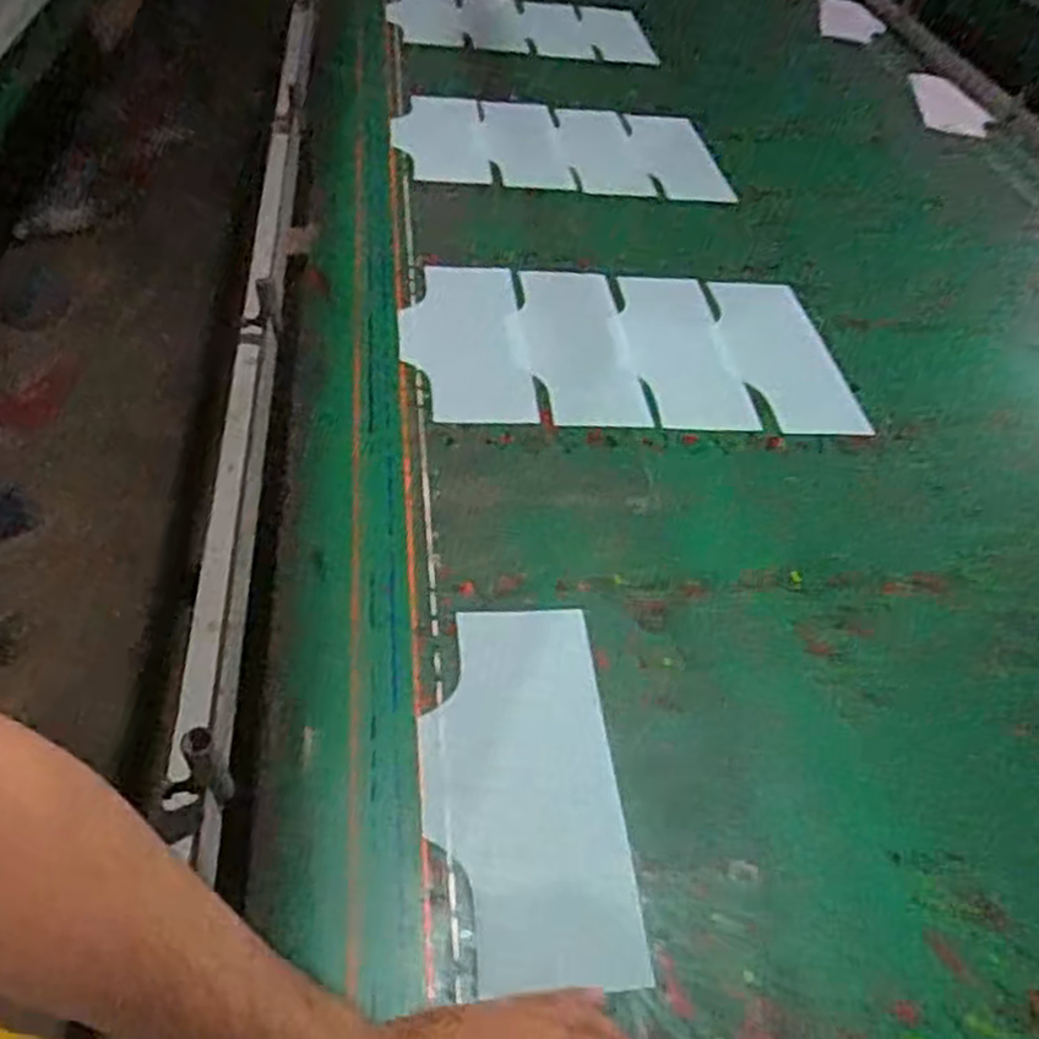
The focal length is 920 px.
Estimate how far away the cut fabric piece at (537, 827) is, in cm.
63.9
